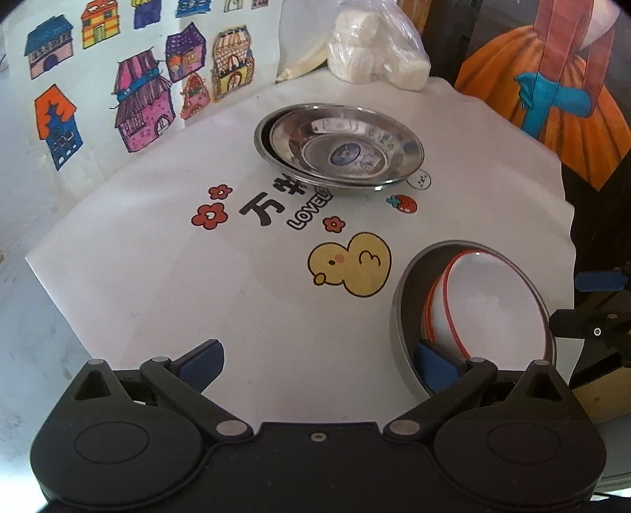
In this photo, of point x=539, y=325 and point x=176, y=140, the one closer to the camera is point x=539, y=325.
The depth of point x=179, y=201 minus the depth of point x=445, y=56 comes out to -40.3 centimeters.
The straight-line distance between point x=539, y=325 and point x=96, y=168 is 40.5 centimeters.
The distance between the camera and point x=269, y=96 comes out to 36.5 centimeters.
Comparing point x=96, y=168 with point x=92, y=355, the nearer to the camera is point x=92, y=355.
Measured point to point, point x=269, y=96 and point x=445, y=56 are 65.9 centimeters apart.
